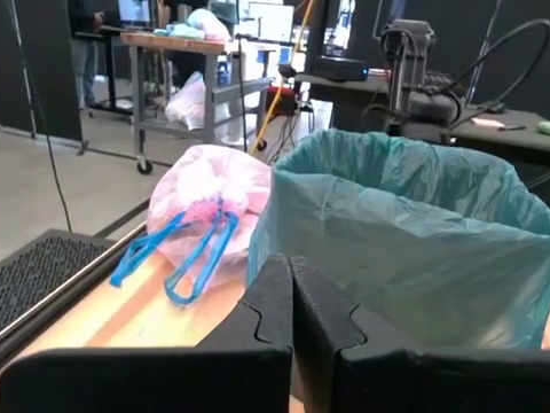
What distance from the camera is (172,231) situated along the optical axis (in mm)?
537

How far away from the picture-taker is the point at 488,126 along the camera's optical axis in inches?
45.48

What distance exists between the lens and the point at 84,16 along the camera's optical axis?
11.130 feet

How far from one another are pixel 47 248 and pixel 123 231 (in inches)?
50.18

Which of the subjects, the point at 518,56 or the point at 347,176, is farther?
the point at 518,56

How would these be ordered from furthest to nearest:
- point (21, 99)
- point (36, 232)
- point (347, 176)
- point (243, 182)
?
point (21, 99)
point (36, 232)
point (243, 182)
point (347, 176)

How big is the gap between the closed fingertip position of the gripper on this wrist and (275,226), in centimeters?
16.6

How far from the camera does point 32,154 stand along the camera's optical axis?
3066 mm

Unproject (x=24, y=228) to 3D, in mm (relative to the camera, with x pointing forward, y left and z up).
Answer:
(2038, 1426, -127)

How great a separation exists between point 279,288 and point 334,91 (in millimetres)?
998

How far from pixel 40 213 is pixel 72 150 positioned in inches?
46.76

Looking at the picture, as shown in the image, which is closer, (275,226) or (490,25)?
(275,226)

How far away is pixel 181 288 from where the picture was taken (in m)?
0.502

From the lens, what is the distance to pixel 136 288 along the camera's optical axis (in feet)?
1.657

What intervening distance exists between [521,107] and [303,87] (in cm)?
195.4

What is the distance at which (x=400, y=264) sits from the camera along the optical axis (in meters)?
0.248

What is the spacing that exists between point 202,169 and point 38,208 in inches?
85.45

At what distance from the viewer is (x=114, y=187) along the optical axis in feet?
8.713

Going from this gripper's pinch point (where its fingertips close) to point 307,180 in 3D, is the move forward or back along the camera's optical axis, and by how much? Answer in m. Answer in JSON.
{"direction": "forward", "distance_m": 0.153}

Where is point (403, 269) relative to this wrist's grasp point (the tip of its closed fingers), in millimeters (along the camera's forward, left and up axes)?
(139, -79, -21)

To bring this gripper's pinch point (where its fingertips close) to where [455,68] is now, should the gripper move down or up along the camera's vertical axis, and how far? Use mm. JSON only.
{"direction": "up", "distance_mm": 863}

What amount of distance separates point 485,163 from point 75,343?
1.537ft

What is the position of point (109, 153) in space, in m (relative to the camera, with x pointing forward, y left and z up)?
(3.236, 1.474, 0.473)

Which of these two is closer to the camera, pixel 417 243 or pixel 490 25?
pixel 417 243

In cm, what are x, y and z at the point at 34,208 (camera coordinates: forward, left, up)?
(226.4, 151.5, -1.1)

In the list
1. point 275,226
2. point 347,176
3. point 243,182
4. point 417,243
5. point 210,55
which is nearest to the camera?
point 417,243

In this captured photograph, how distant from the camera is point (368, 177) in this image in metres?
0.385
